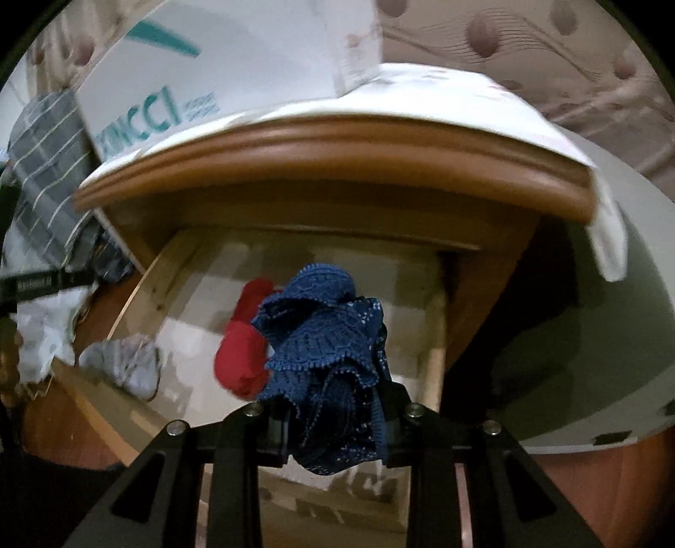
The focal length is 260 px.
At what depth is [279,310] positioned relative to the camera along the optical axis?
10.6cm

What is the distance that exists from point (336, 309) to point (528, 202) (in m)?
0.09

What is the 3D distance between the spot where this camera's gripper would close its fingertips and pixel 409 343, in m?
0.15

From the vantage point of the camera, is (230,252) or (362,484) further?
(230,252)

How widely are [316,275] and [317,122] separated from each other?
0.217 ft

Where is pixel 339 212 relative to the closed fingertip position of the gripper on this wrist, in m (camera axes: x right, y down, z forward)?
(0.003, -0.084, 0.023)

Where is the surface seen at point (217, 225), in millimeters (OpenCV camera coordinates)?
(-94, -53, 191)

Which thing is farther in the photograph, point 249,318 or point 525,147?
point 249,318

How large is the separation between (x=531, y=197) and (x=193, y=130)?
0.630 ft

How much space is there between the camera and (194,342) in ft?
0.96

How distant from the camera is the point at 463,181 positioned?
8.5 centimetres

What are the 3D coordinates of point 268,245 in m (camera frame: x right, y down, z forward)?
(-0.096, -0.068, 0.376)

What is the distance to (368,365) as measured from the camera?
0.294 ft

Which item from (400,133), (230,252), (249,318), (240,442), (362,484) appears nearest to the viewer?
(240,442)

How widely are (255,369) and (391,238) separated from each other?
0.537 ft

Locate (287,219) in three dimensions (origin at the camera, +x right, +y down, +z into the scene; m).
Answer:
(-0.030, -0.048, 0.167)

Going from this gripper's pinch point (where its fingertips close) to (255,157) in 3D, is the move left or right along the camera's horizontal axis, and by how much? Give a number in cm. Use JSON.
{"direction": "left", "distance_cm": 3.6}

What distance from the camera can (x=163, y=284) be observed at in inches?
12.42

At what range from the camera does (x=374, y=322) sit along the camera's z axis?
106 mm

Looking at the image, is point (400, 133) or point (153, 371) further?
point (153, 371)

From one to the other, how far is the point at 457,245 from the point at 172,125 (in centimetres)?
22.9

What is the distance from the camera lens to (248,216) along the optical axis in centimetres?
17.4

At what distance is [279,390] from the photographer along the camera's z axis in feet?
0.28

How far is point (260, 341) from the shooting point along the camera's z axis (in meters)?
0.24

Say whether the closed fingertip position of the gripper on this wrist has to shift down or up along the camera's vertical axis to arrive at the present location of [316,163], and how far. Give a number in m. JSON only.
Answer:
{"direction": "up", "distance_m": 0.089}

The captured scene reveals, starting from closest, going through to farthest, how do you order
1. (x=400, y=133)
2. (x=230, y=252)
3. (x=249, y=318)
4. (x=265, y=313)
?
(x=400, y=133)
(x=265, y=313)
(x=249, y=318)
(x=230, y=252)

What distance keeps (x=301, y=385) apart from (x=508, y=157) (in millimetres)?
118
